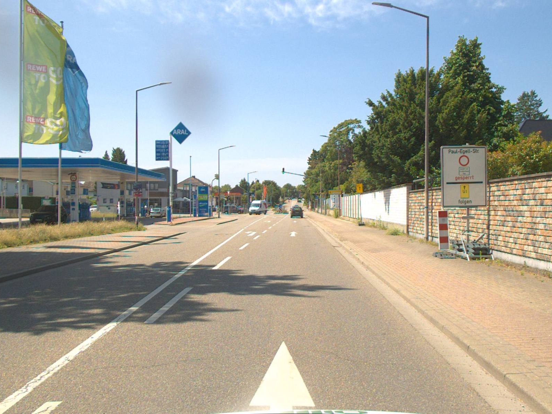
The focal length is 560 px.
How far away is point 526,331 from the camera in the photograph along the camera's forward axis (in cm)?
636

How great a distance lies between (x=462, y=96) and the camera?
34.5 metres

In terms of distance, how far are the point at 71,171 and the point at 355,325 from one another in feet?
140

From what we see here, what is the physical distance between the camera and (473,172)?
1510 centimetres

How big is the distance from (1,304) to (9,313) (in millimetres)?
1238

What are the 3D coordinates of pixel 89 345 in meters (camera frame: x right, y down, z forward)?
(-2.02, 1.44, 6.11)

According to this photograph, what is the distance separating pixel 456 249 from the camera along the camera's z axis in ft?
51.4

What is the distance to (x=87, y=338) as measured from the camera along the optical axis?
6.57 m

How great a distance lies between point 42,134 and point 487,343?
22.3 metres

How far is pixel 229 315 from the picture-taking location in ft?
25.4

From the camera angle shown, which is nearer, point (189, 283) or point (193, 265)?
point (189, 283)

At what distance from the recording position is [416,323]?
7295 millimetres

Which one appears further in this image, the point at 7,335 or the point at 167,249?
the point at 167,249

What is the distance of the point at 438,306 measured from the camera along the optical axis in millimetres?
8146

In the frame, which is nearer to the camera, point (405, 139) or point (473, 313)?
point (473, 313)

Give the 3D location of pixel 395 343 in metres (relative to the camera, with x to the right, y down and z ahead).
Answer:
(1.38, 1.49, 6.35)

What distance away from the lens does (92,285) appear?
1116 centimetres

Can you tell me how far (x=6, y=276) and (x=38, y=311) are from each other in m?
4.68

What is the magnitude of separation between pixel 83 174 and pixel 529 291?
45589mm

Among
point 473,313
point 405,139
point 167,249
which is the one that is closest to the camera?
point 473,313

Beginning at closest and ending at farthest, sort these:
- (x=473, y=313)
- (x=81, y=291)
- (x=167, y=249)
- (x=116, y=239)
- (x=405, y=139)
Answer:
(x=473, y=313) < (x=81, y=291) < (x=167, y=249) < (x=116, y=239) < (x=405, y=139)

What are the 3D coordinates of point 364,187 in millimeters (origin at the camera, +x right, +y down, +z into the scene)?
(6778, -1433, 42457)

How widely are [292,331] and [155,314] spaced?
2094 mm
